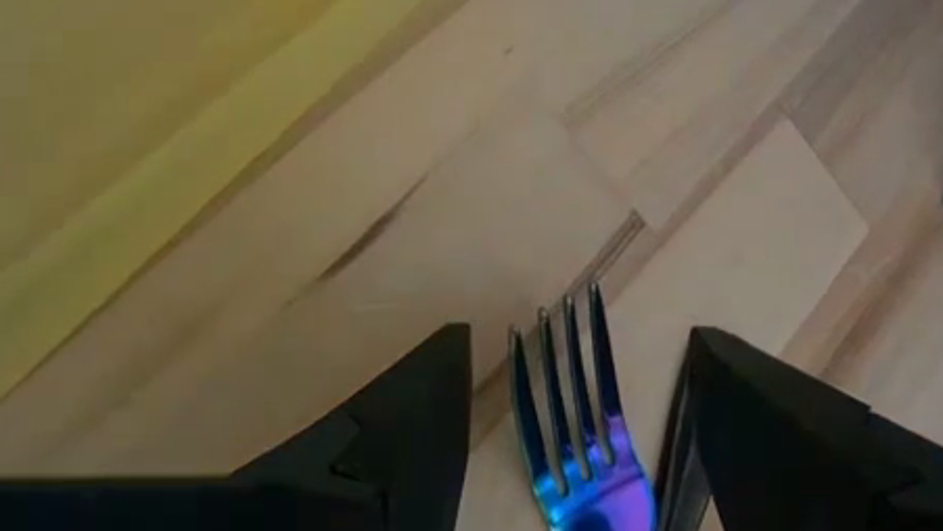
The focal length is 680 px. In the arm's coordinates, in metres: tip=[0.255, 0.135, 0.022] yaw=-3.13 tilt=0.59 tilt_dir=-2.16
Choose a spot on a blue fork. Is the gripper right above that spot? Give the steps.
Blue fork: at (584, 471)
Going straight down, the gripper lands at: (524, 355)
Offset right in the picture ≈ 0.014 m
Offset up in the picture ≈ -0.024 m
Picture right, in the arm's axes = (cos(yaw), sin(yaw)) = (cos(-3.13), sin(-3.13)) = (-1.000, -0.012)
Picture up, in the arm's axes = (-sin(yaw), cos(yaw)) = (0.012, -1.000)
Move = offset right × picture right + offset up × picture up = 0.014 × (-1.000, -0.012) + (-0.024) × (0.012, -1.000) = (-0.014, 0.024) m
New position = tip + move = (0.255, 0.135) + (-0.014, 0.024) = (0.241, 0.159) m
Length of the move = √((-0.014)² + 0.024²) = 0.028 m
Lined up (within 0.02 m)? 0.028 ≥ 0.02, so no
